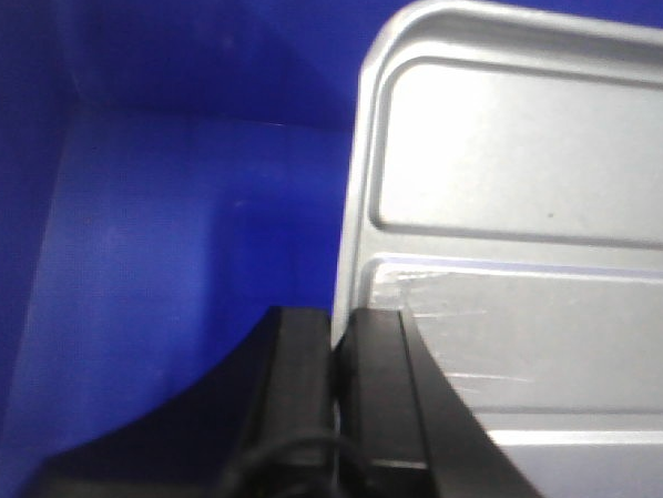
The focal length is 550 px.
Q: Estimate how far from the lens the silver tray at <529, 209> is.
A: 14.1 cm
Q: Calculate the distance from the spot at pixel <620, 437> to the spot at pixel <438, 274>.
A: 7.2 cm
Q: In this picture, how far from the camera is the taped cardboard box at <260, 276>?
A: Not in view
